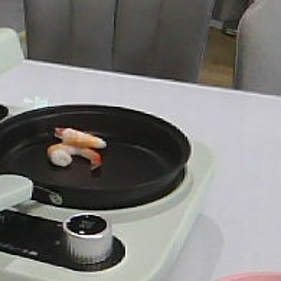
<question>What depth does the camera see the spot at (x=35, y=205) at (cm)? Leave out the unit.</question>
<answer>50.3</answer>
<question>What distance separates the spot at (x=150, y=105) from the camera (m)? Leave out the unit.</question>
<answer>0.868</answer>
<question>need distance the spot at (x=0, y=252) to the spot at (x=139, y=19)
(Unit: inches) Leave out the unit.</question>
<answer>56.9</answer>
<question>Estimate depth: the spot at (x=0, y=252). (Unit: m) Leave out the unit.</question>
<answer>0.444</answer>
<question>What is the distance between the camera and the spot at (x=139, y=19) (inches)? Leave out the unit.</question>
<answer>72.2</answer>
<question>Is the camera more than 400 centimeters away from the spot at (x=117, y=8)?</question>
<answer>No</answer>
